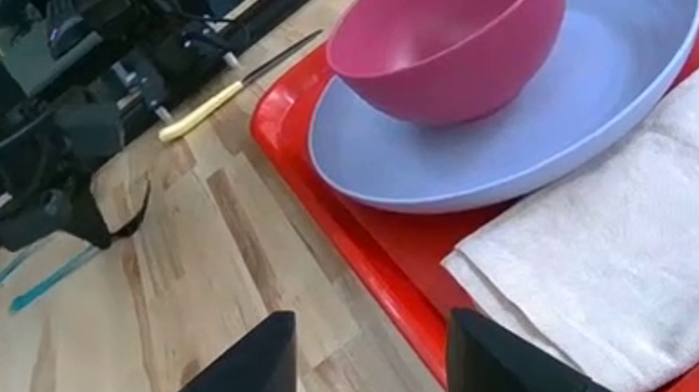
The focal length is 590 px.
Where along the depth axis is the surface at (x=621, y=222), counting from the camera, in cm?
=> 28 cm.
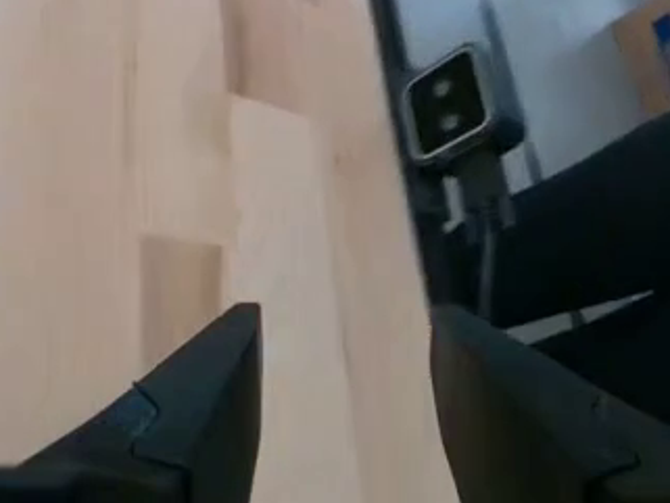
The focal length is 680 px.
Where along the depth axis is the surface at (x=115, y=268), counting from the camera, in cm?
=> 22 cm.
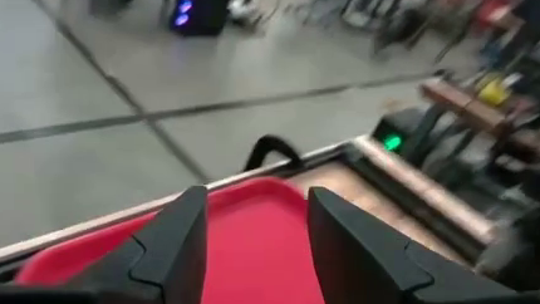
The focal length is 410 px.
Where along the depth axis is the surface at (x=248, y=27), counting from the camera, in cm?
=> 371 cm.
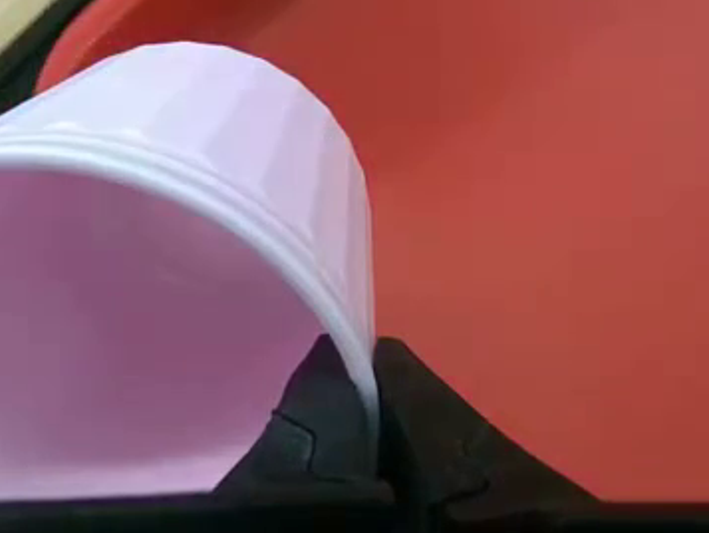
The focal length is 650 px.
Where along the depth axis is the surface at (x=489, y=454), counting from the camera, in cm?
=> 7 cm.
